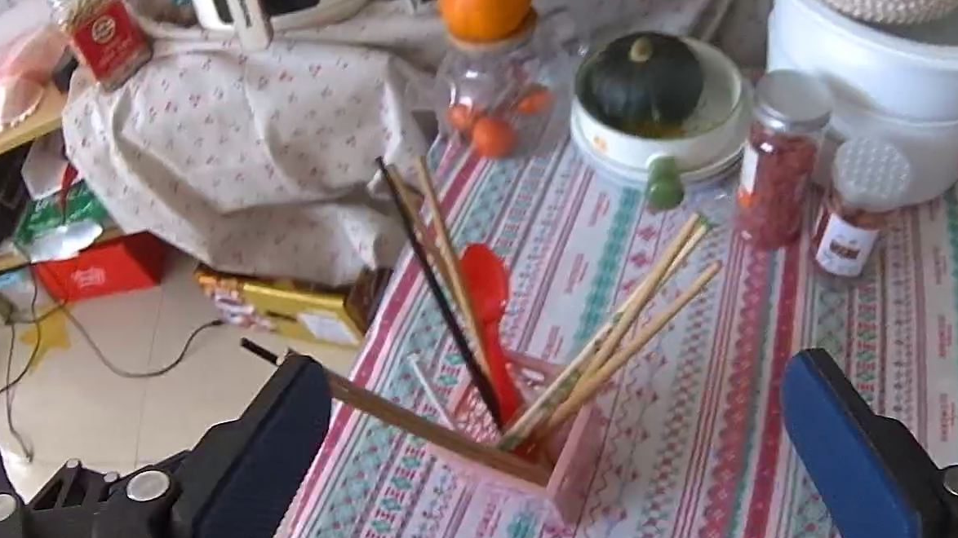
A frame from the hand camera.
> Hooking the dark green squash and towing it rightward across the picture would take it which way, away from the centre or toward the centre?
away from the centre
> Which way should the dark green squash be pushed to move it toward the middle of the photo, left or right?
left
